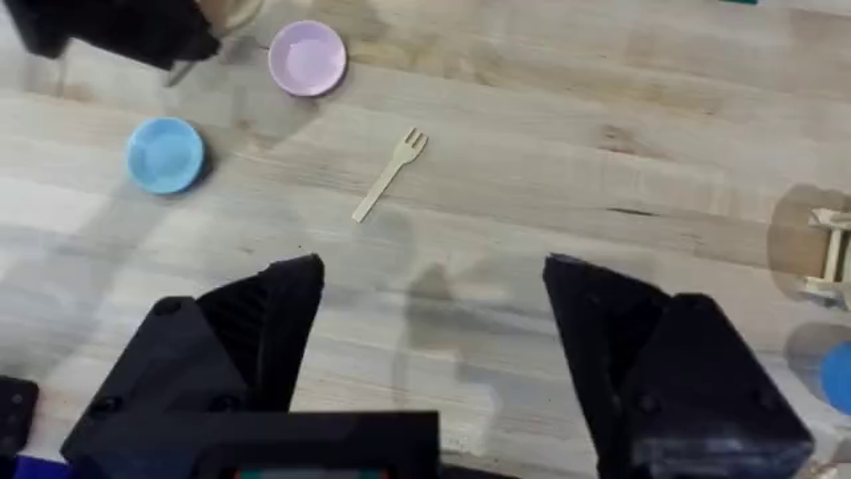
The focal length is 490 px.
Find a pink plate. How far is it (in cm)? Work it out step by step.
Position in the image: (309, 48)
Edges: (269, 57), (346, 57)
Size in pixels = 346 - 269 = 77 px
Actual size ≈ 7.9 cm
Distance from the camera = focal length · actual size / size in pixels = 490 · 7.9 / 77 = 50.3 cm
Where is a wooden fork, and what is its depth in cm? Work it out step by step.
Position in the image: (412, 145)
Edges: (352, 217), (422, 133)
Size in pixels = √((422 - 352)² + (217 - 133)²) = 109 px
Actual size ≈ 11.0 cm
Distance from the camera = focal length · actual size / size in pixels = 490 · 11.0 / 109 = 49.4 cm
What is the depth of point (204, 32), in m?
0.315
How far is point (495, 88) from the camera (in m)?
0.498
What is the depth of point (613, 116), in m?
0.494
